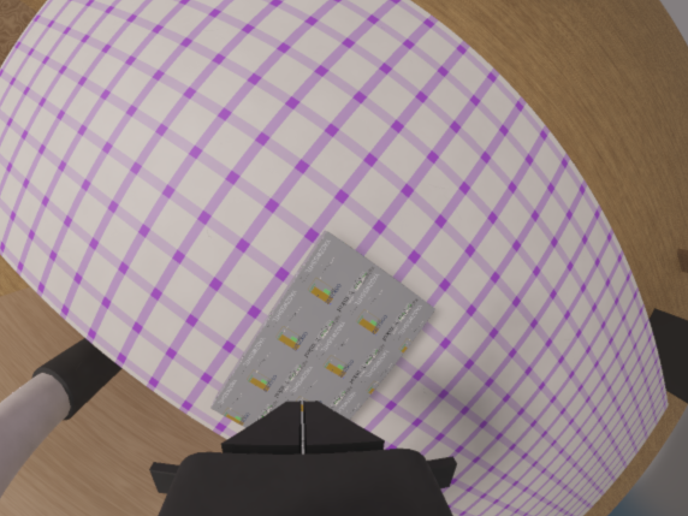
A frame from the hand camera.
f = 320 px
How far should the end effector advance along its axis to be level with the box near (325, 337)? 17 cm
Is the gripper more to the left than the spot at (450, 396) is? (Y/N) Y
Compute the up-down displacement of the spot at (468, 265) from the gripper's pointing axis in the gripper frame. Up by 5 cm
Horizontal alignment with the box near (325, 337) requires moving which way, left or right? Right
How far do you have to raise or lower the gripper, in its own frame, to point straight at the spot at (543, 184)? Up by 17 cm
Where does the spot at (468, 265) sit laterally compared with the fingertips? Right by 20 cm
